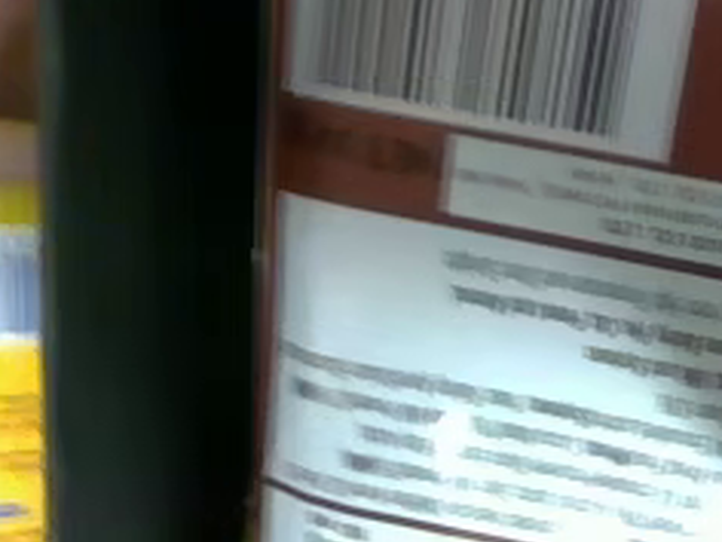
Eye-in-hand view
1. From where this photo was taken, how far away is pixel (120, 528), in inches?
4.1
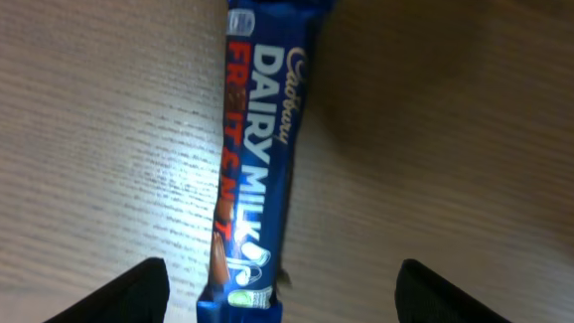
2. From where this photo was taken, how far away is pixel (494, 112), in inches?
5.3
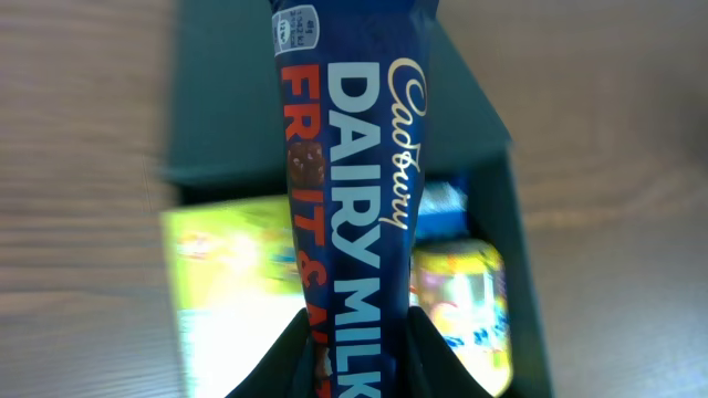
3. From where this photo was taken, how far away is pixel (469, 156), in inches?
8.9
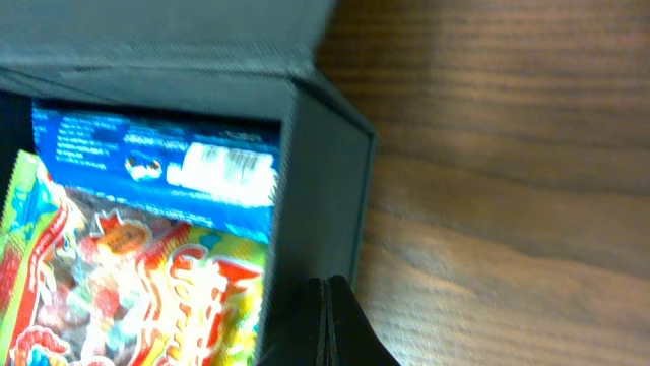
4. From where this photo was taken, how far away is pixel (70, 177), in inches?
6.0
